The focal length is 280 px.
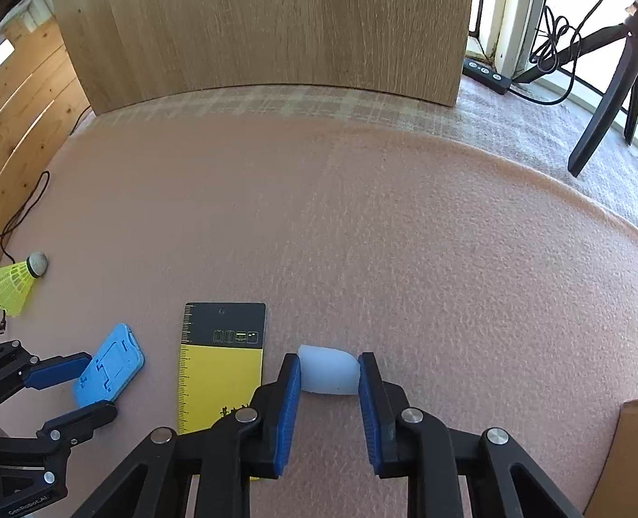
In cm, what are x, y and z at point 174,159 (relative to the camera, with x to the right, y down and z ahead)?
(-12.5, -9.0, 21.3)

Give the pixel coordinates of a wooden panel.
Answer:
(258,30)

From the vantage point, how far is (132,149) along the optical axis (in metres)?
0.24

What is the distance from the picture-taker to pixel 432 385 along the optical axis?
0.11 meters

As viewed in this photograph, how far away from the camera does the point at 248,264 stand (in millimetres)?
155

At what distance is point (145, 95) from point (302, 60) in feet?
0.79

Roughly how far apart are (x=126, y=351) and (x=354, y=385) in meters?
0.14

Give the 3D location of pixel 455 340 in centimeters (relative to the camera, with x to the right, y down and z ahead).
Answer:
(6.5, 3.8, 12.1)

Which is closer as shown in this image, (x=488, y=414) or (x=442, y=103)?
(x=488, y=414)

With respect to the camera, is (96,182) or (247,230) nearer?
(247,230)

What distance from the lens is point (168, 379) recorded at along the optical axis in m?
0.13

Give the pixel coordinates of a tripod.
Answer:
(611, 86)

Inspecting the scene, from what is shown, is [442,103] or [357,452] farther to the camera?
[442,103]

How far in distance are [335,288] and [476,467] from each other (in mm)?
103

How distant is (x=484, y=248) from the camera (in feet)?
0.45

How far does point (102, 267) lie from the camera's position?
0.18 metres

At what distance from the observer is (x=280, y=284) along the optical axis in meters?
0.15

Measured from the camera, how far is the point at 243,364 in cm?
13.1

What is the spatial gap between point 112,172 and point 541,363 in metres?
0.39
